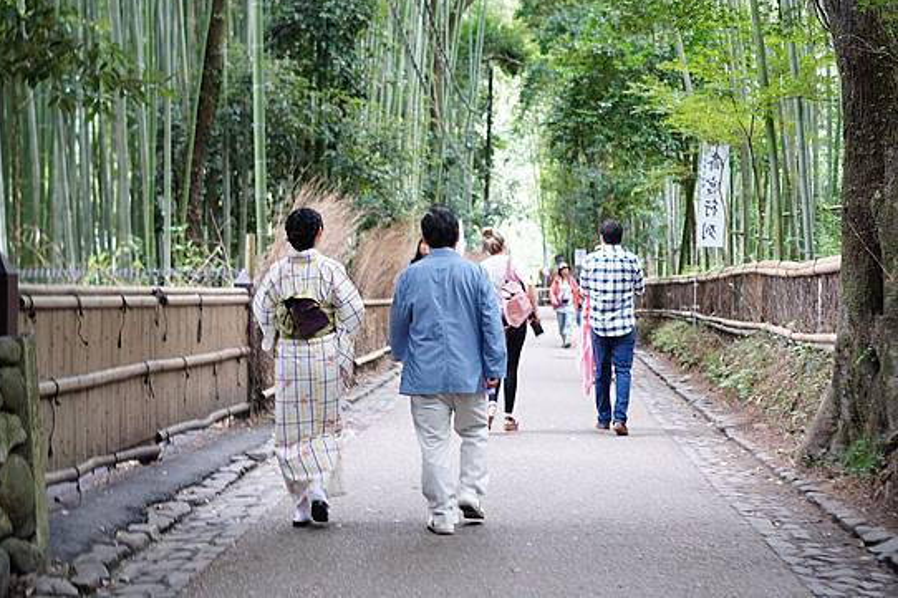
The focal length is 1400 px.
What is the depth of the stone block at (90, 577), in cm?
490.6
